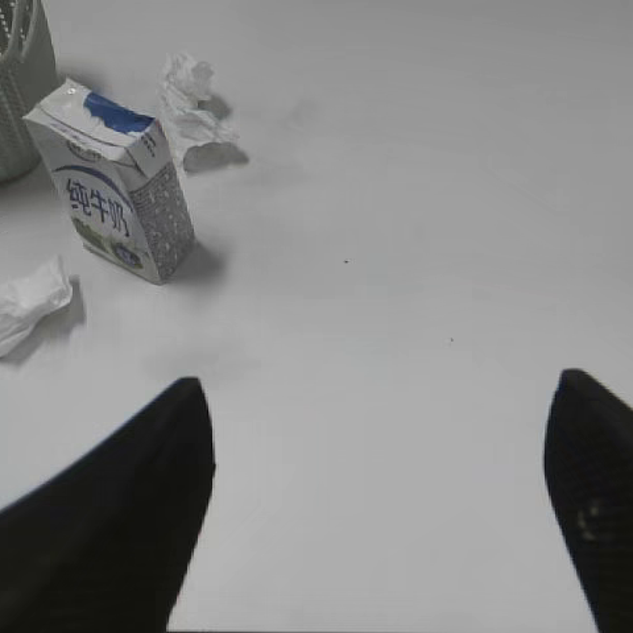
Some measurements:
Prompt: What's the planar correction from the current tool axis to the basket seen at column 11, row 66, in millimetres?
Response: left: 217 mm, up: 35 mm

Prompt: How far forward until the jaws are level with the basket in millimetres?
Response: 318 mm

